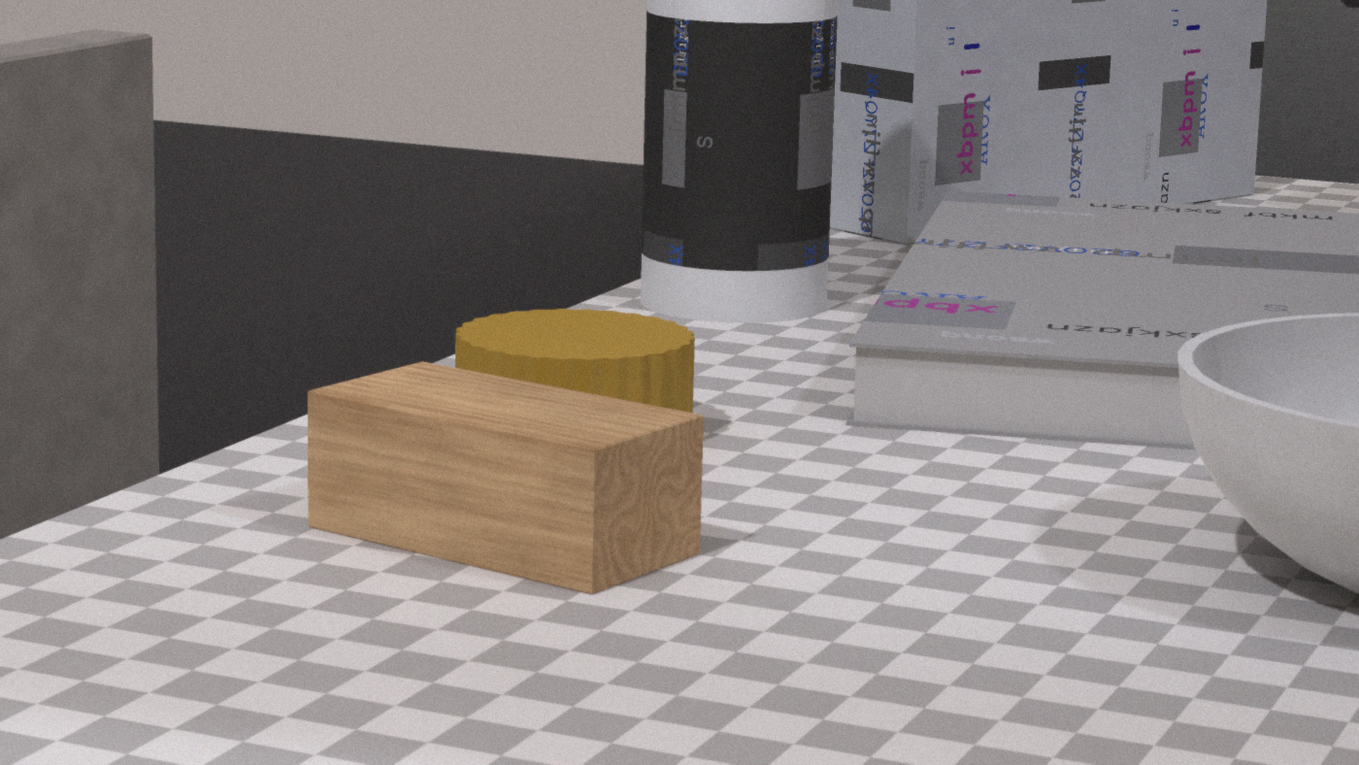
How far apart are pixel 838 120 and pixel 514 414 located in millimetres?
401

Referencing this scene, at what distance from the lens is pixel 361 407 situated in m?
0.62

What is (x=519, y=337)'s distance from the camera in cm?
70.8

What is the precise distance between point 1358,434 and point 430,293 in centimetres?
408.3

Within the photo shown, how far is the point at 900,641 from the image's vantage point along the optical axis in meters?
0.57

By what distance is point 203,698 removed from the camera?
1.725ft

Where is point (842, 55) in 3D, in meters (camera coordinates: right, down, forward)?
(0.054, -0.108, 0.986)

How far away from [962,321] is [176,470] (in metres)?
0.21

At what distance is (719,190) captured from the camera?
0.84 meters

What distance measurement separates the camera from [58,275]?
3.13 metres

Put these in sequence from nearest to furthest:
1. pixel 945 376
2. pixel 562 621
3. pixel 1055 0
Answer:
pixel 562 621 → pixel 945 376 → pixel 1055 0

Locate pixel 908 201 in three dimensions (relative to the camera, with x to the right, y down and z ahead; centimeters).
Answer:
(7.5, -5.9, 97.1)

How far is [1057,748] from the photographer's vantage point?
0.51 metres

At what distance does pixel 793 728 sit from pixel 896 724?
0.02 metres

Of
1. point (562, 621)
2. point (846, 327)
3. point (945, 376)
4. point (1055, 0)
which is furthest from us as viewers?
point (1055, 0)

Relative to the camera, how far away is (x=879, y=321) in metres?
0.75

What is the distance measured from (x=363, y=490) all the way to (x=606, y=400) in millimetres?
54

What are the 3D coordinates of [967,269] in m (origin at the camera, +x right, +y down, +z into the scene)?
(0.080, -0.031, 0.826)

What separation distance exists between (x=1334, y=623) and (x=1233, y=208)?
0.37 meters

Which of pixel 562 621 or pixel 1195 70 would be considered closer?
pixel 562 621

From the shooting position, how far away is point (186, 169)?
571.5 cm

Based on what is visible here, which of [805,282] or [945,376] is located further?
[805,282]

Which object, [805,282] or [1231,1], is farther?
[1231,1]
